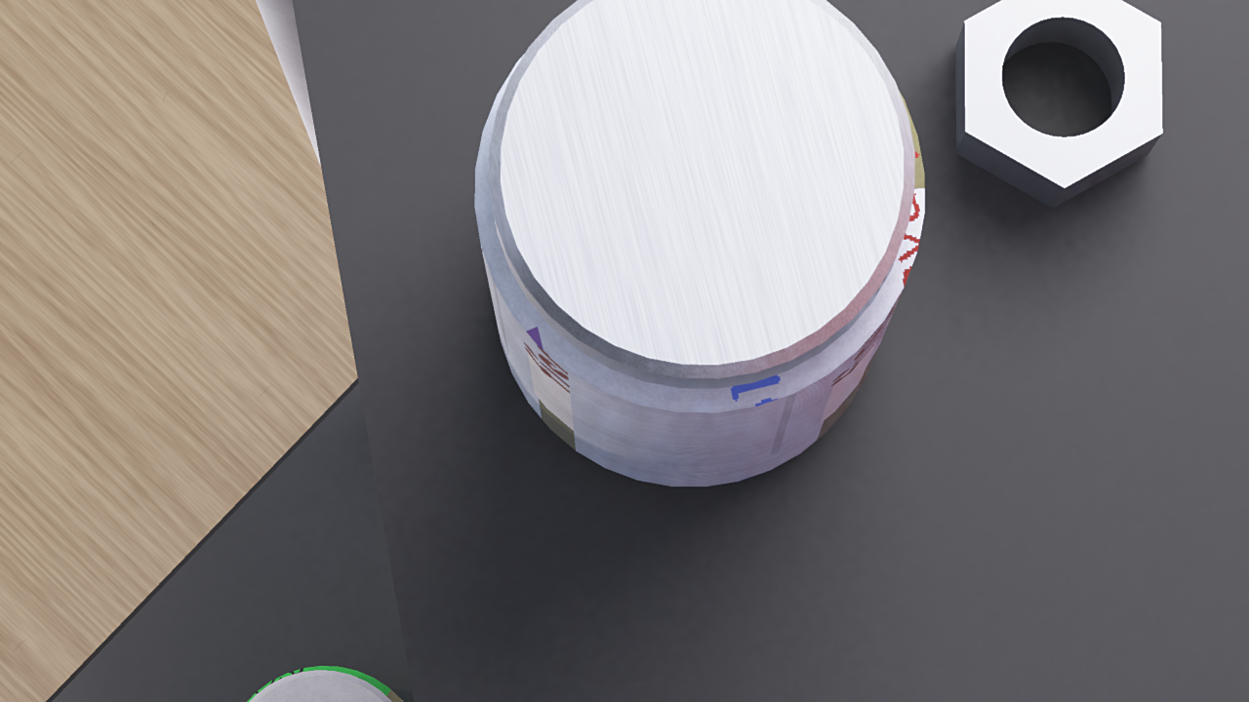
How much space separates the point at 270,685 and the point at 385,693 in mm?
40

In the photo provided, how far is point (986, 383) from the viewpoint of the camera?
0.73 metres

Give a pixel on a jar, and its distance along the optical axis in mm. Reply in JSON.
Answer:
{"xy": [697, 228], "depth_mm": 603}

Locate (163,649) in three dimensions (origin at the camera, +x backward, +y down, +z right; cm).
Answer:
(-131.2, 10.7, -16.5)

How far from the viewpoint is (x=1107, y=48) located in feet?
2.38

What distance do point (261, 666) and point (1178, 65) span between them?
0.64 m

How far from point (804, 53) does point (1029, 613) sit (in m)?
0.16

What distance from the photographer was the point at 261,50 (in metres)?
2.00

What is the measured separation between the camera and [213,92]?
200.1cm

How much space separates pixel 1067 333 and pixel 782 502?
0.07 meters

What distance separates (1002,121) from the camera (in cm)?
71.6

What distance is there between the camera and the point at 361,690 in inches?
47.19

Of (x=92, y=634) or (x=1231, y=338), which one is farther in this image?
(x=92, y=634)

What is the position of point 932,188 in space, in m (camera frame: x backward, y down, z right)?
(-0.734, -0.033, 0.062)

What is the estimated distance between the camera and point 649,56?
608 mm

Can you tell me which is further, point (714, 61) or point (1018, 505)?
point (1018, 505)

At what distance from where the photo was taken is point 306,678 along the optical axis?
1.20 meters
